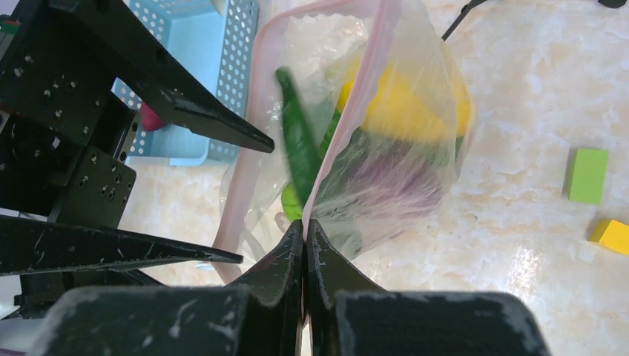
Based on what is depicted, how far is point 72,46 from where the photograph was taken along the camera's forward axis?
0.132m

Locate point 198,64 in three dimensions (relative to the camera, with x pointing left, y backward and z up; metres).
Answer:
(0.201, -0.551, 0.200)

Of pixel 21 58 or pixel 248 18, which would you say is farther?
pixel 248 18

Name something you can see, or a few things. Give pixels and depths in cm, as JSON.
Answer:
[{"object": "green block", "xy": [587, 174], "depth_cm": 31.4}, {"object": "yellow block", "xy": [612, 236], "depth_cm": 29.5}]

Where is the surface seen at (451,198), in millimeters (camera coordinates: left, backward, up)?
(-160, -374, -21)

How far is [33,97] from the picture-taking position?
121mm

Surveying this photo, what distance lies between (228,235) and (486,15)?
40.0cm

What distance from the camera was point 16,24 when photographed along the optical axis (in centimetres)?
11.2

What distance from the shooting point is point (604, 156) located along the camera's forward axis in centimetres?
31.1

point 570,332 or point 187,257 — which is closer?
point 187,257

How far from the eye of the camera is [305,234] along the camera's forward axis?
0.414 feet

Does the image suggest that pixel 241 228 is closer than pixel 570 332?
Yes

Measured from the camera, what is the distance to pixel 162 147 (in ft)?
1.823

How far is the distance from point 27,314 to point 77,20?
515 millimetres

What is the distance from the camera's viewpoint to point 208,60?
543 mm

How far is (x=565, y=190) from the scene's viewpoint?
0.333m

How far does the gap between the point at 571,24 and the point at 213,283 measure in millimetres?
562

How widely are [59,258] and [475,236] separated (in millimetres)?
368
